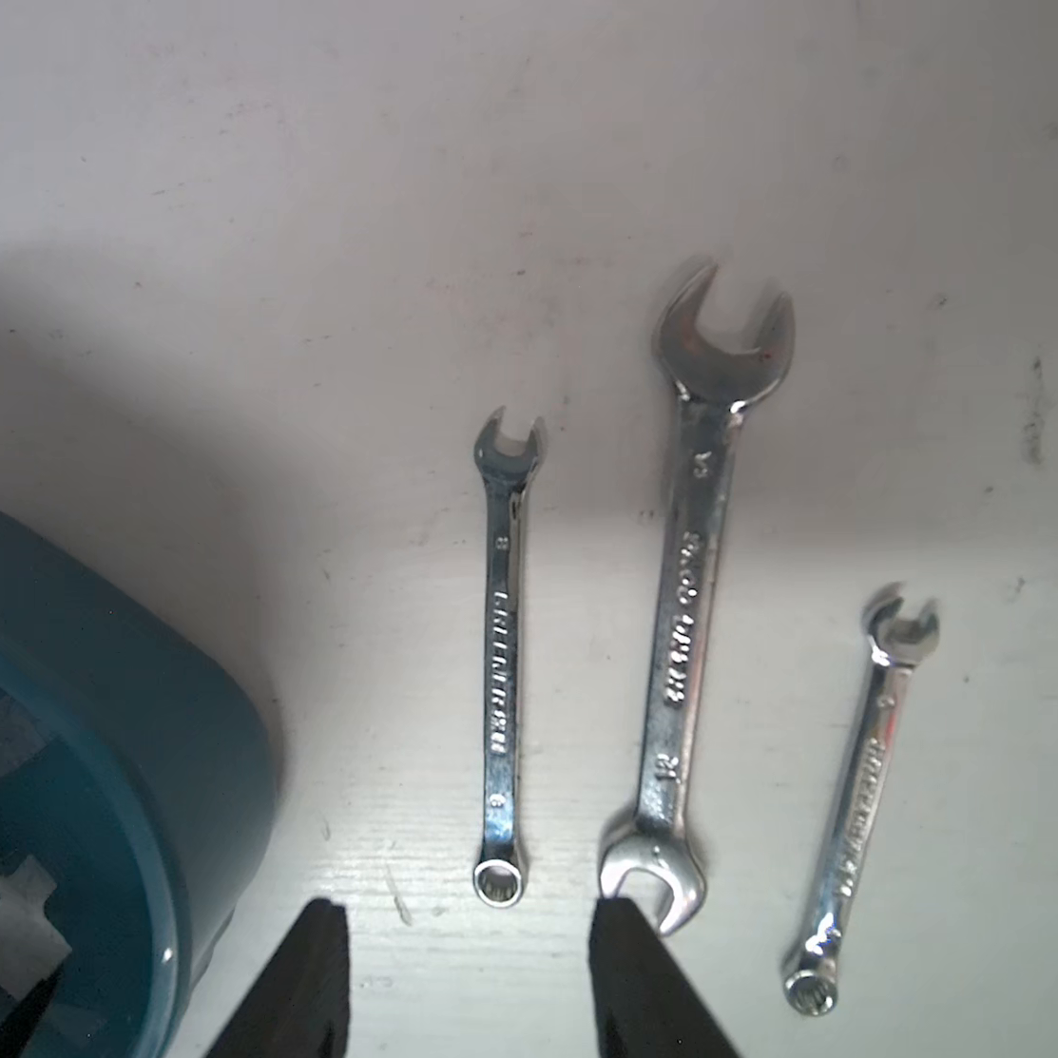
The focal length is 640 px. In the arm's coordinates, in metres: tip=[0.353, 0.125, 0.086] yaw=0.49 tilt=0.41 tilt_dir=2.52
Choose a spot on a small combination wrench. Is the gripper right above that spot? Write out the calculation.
Small combination wrench: pixel (507, 469)
Spot straight below the gripper: (521, 742)
Gap right in the image ≈ -0.004 m
Gap up in the image ≈ 0.067 m
Image right, in the arm's axes = (cos(yaw), sin(yaw)) = (cos(0.49), sin(0.49)) = (0.882, 0.471)
Image up, in the arm's axes = (-sin(yaw), cos(yaw)) = (-0.471, 0.882)
Move = gap right × image right + gap up × image up = -0.004 × (0.882, 0.471) + 0.067 × (-0.471, 0.882) = (-0.035, 0.057) m
New position = tip + move = (0.353, 0.125) + (-0.035, 0.057) = (0.318, 0.182) m
Distance to move = √((-0.035)² + 0.057²) = 0.067 m
Lined up (within 0.02 m)? 0.067 ≥ 0.02, so no
